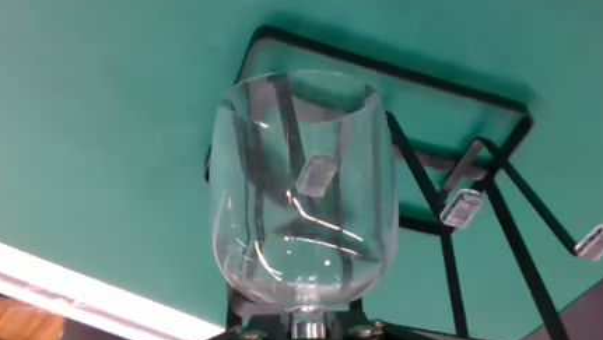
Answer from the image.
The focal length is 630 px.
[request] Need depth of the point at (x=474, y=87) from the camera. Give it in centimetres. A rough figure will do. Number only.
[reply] 42
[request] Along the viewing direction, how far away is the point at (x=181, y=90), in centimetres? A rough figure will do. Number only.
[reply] 41
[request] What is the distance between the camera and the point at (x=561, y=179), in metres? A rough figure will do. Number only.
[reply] 0.48
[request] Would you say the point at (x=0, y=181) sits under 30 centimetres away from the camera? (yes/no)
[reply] No
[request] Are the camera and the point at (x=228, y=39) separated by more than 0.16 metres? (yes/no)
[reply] Yes
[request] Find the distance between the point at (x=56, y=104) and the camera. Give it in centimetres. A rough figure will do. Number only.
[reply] 41
